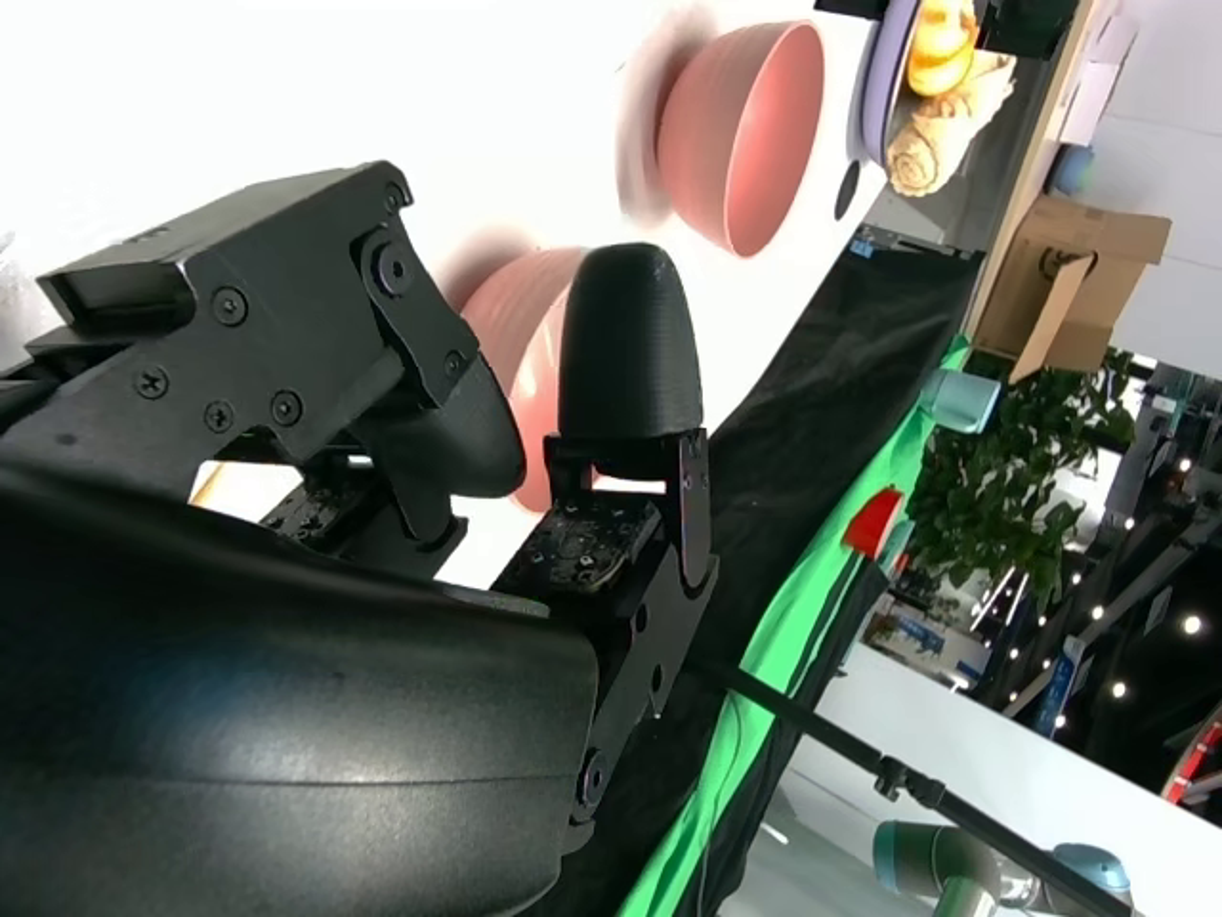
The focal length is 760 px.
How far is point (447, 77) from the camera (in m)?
0.264
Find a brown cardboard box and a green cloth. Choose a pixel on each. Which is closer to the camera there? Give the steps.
Brown cardboard box: pixel (1075, 262), depth: about 142.3 cm
Green cloth: pixel (791, 619), depth: about 93.3 cm
Comparison: 93.3 < 142.3
Closer to the camera: green cloth
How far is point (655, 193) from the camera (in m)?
0.430
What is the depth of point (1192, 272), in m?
1.611
